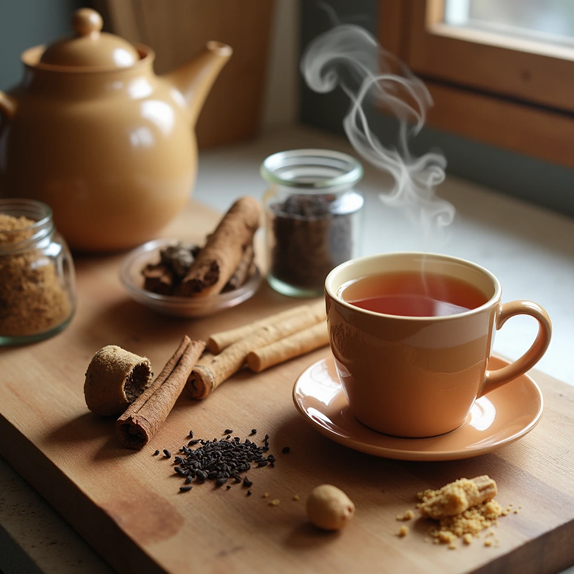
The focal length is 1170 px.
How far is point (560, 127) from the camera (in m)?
1.02
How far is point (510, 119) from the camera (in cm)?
106.8
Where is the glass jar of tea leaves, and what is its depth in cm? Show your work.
Position in the image: (310, 217)
Edges: (300, 296), (319, 149)
Apparent size = sqrt((319 - 300)^2 + (296 - 149)^2) = 148 px
True size ≈ 10.9 cm
Depth = focal length * true size / apparent size = 1170 * 10.9 / 148 = 86.2 cm
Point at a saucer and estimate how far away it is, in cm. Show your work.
Position in the image: (458, 443)
Edges: (300, 412), (537, 422)
Apparent size = sqrt((537 - 300)^2 + (422 - 412)^2) = 237 px
True size ≈ 13.6 cm
Depth = focal length * true size / apparent size = 1170 * 13.6 / 237 = 67.1 cm
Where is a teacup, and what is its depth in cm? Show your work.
Position in the image: (421, 349)
Edges: (333, 354), (549, 340)
Apparent size = sqrt((549 - 333)^2 + (354 - 340)^2) = 216 px
True size ≈ 11.9 cm
Depth = focal length * true size / apparent size = 1170 * 11.9 / 216 = 64.5 cm
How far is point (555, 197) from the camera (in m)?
1.07
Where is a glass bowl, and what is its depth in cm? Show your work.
Position in the image: (173, 302)
Edges: (119, 269), (242, 302)
Apparent size = sqrt((242 - 119)^2 + (302 - 269)^2) = 127 px
True size ≈ 9.0 cm
Depth = focal length * true size / apparent size = 1170 * 9.0 / 127 = 82.9 cm
